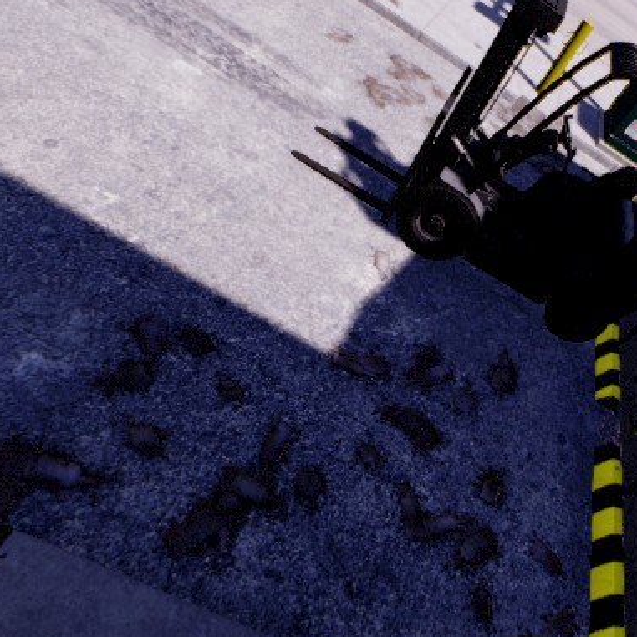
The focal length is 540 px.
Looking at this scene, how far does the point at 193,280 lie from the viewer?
4070 millimetres

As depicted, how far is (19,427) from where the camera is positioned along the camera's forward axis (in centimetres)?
304

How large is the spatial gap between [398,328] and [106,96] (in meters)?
3.18

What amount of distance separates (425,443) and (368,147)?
3619mm

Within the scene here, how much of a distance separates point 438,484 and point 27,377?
2634 mm

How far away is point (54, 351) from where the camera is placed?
338 cm

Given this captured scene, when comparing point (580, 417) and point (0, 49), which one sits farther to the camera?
point (0, 49)

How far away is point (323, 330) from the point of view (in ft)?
13.7

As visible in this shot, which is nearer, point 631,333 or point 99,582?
point 99,582

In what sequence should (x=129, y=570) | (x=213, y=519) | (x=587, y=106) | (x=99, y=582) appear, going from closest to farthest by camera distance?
1. (x=99, y=582)
2. (x=129, y=570)
3. (x=213, y=519)
4. (x=587, y=106)

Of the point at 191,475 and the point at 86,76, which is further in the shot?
the point at 86,76

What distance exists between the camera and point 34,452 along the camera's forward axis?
2983 millimetres

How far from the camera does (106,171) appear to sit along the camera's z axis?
4455 millimetres

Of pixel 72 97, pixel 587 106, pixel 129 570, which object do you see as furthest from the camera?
pixel 587 106

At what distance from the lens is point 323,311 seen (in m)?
4.31

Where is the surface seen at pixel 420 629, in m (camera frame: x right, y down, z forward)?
(0.61, 1.84, 2.97)

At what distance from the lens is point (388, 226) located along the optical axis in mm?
5332

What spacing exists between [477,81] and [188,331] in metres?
3.00

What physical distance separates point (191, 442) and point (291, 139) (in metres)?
3.50

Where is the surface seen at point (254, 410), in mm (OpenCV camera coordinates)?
(-396, 615, 3554)

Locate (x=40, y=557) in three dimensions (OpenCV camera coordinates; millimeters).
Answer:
(-1243, 1100, 2551)

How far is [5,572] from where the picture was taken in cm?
249

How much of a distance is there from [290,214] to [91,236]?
163 cm
